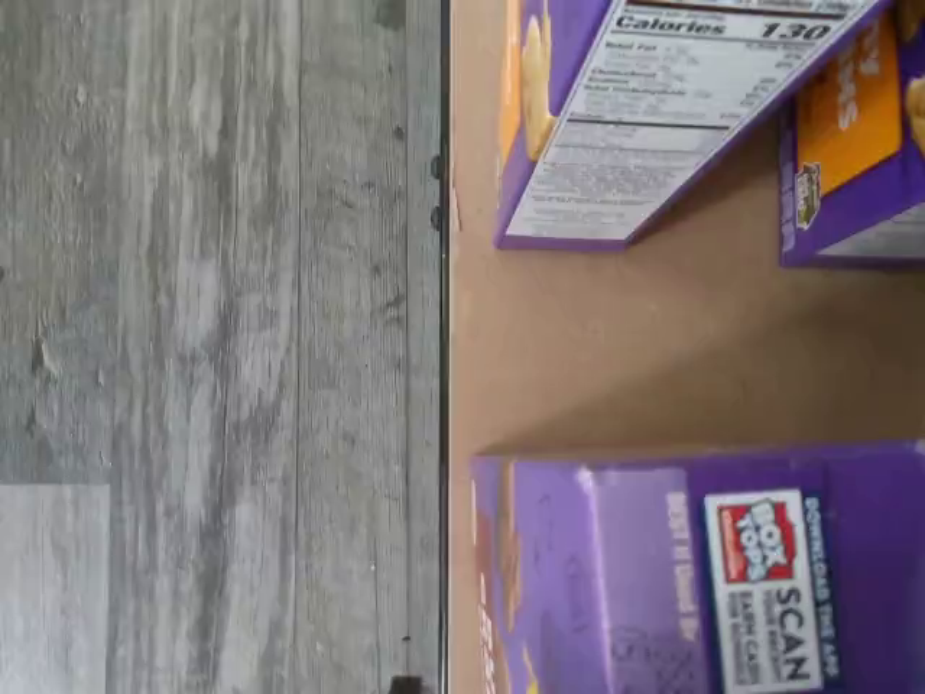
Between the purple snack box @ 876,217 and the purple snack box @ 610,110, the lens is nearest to the purple snack box @ 610,110.
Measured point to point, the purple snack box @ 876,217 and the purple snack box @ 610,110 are 0.115 m apart.
